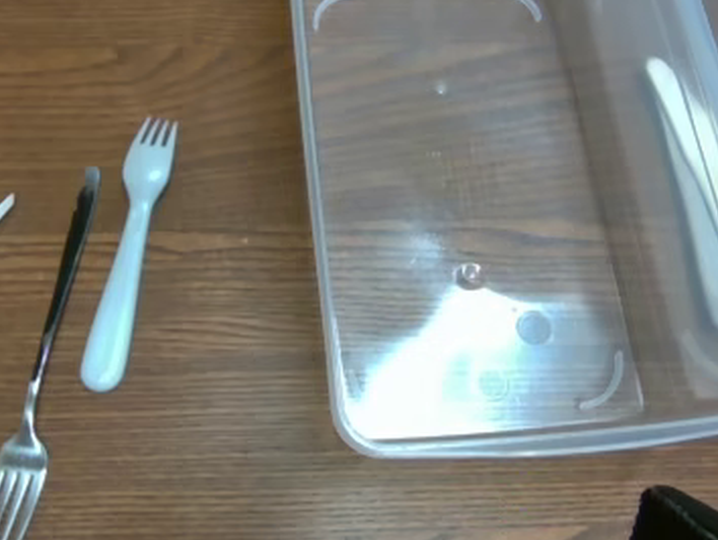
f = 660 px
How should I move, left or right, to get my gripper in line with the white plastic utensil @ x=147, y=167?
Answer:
Left.
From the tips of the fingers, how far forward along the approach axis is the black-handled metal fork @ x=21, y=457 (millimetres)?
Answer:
173mm.
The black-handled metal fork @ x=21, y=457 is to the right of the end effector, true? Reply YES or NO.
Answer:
NO.
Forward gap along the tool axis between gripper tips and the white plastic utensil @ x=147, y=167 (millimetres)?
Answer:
281mm.
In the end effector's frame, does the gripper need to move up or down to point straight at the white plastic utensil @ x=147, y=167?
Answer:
Down.
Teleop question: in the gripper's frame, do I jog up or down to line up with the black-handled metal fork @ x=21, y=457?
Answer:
Down.
